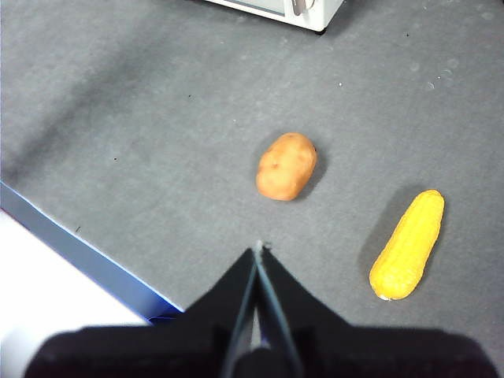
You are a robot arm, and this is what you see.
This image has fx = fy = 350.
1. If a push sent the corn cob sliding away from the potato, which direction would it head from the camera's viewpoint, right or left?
right
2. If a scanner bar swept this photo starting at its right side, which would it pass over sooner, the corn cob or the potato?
the corn cob
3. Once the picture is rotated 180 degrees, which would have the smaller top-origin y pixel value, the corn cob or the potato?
the corn cob
